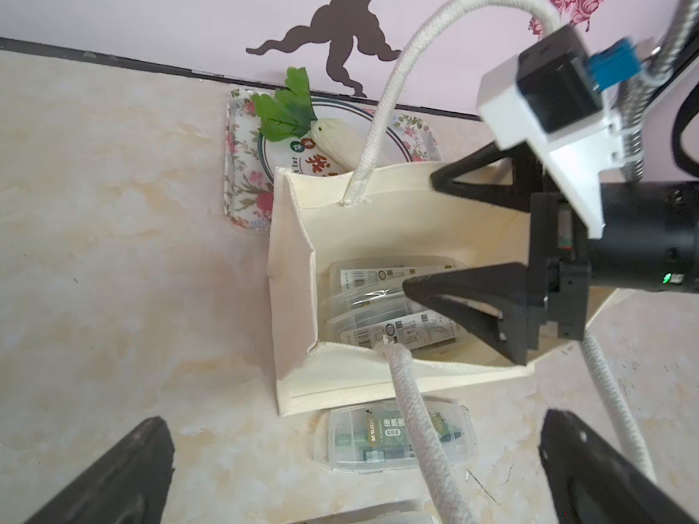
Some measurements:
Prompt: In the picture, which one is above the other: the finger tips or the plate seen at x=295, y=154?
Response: the plate seen at x=295, y=154

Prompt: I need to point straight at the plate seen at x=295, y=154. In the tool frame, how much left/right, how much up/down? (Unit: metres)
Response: 0.069 metres to the left, 0.061 metres down

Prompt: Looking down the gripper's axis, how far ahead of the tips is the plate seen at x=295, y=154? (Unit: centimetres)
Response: 39.8 centimetres

